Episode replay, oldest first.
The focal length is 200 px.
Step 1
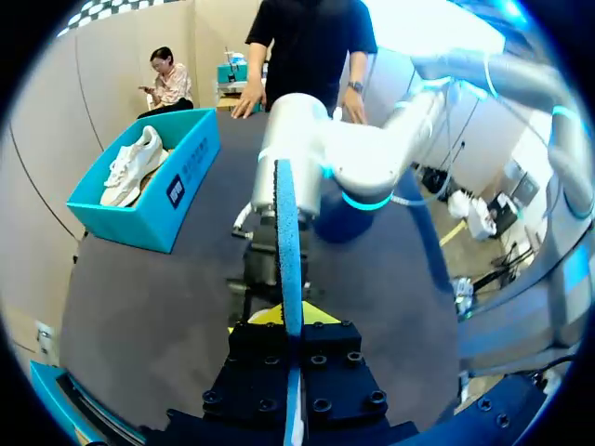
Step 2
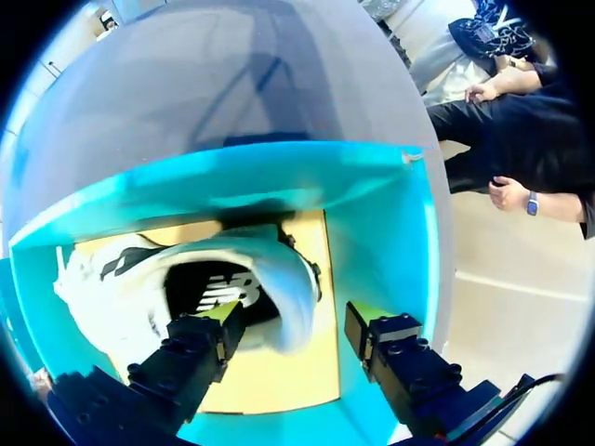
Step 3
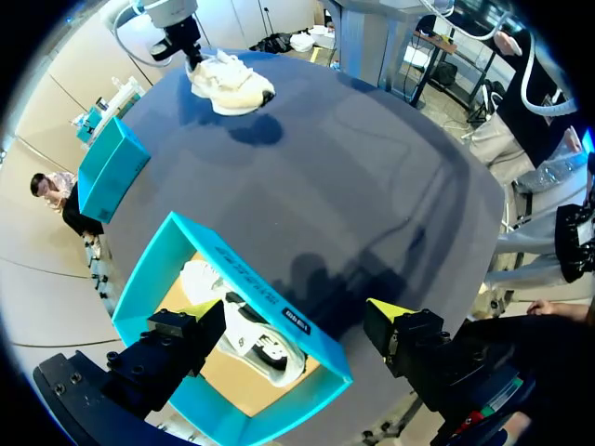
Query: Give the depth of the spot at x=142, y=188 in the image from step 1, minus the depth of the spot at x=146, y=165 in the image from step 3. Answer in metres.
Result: -0.085 m
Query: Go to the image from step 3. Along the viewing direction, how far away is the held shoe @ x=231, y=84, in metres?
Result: roughly 0.285 m
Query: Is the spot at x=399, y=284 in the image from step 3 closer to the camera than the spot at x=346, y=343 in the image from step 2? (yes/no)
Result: no
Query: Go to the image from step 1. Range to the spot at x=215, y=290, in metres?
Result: roughly 0.312 m
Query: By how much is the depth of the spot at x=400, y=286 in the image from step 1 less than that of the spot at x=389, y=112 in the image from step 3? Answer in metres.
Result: 0.094 m
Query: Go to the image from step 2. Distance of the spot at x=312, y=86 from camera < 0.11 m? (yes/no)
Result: no
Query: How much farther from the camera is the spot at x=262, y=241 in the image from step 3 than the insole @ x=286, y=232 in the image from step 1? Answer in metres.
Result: 0.315 m
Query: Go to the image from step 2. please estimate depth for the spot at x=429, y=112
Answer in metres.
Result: roughly 0.532 m
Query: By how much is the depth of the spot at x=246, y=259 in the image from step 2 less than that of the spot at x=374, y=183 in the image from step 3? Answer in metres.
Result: 0.304 m
